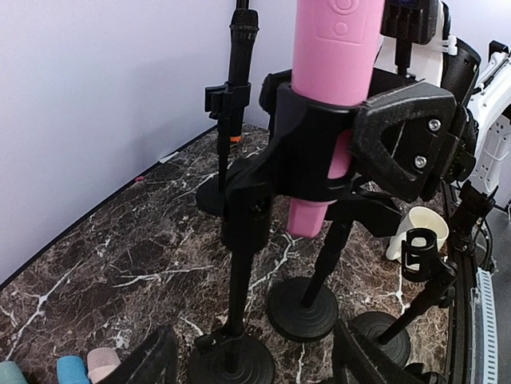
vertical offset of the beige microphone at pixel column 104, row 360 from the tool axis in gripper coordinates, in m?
0.198 metres down

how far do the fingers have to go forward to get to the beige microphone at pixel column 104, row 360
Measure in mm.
87 millimetres

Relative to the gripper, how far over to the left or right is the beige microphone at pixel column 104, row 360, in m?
0.176 metres left

